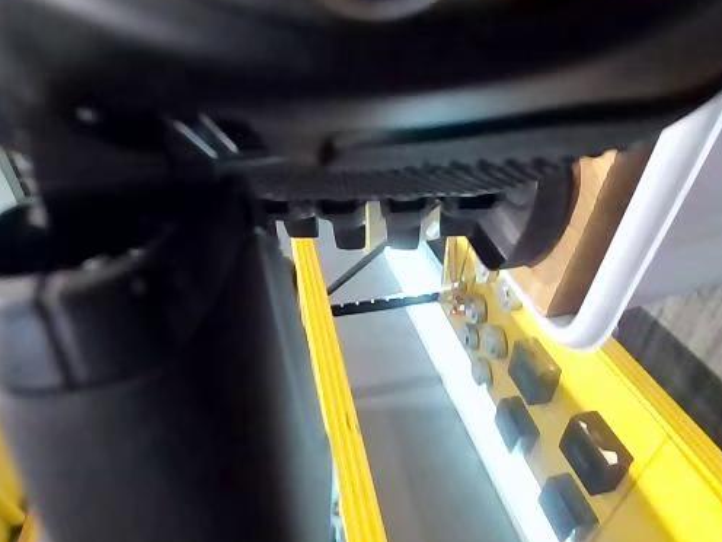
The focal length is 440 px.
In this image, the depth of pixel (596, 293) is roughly 356 millimeters.
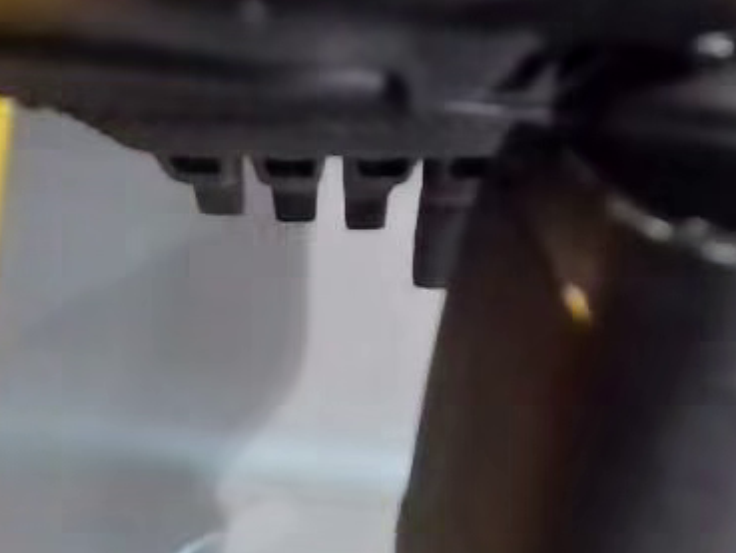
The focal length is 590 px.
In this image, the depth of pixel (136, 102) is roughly 60 millimeters.
